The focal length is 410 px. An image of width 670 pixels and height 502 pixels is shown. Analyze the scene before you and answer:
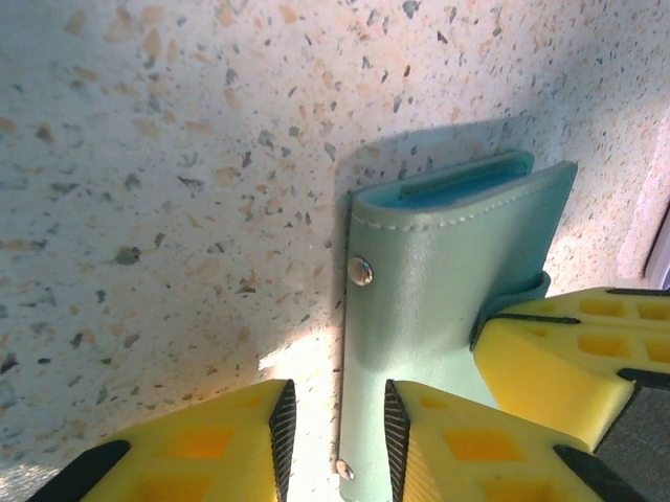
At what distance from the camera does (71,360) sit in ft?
0.217

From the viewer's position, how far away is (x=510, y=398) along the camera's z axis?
10.6 centimetres

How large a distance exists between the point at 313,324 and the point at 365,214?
0.032 m

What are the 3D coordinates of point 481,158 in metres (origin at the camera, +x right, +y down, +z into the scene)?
(0.042, -0.027, 0.117)

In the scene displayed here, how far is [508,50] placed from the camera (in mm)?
106

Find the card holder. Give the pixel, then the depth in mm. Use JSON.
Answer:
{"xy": [441, 271], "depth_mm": 95}

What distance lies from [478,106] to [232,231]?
0.074 m

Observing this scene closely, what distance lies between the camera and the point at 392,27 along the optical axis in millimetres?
80

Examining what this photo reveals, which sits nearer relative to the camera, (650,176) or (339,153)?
(339,153)

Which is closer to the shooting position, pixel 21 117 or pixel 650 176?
pixel 21 117

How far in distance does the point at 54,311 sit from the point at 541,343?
0.102m

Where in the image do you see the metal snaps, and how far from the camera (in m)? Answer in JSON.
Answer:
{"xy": [359, 271], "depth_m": 0.091}

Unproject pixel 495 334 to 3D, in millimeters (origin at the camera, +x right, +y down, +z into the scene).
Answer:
(44, 23, 111)

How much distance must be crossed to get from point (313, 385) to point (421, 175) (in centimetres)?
6.2

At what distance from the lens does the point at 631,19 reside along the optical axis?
142mm

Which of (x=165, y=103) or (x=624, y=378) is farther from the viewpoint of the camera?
(x=624, y=378)

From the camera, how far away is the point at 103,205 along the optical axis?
0.197 feet

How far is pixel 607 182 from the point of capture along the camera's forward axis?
0.631 feet

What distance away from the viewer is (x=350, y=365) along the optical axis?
10.7cm
